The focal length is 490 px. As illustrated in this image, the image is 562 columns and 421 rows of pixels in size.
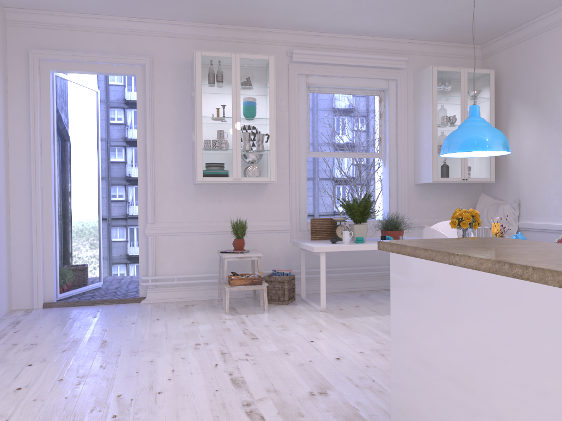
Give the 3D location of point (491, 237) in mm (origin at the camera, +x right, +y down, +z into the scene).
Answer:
(1064, 137, 2460)

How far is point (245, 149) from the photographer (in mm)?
4932

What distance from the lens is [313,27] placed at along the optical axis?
209 inches

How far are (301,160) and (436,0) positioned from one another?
2.10 m

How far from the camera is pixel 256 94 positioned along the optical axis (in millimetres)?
4953

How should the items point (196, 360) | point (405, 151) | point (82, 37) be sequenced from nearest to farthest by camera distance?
point (196, 360) < point (82, 37) < point (405, 151)

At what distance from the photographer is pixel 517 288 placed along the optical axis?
1443 millimetres

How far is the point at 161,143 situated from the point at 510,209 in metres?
3.96

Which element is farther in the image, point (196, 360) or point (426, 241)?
point (196, 360)

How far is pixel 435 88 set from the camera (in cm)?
545

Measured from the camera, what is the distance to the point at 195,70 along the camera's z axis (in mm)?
4800

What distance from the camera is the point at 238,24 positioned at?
5.19 meters

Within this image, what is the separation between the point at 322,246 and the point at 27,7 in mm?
3637

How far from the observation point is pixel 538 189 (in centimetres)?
518

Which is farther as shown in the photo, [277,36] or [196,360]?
[277,36]

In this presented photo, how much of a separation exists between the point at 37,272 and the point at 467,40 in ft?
17.8

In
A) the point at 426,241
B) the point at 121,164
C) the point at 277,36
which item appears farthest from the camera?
the point at 121,164

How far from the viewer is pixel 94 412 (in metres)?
2.41

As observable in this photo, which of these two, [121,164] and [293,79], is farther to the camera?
[121,164]

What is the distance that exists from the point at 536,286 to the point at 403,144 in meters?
4.59

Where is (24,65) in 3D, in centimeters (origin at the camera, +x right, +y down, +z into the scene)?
(-252, -143, 478)

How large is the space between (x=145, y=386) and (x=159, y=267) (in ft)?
8.10

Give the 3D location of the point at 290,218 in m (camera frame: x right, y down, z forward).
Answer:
(0.11, 0.10, 5.45)
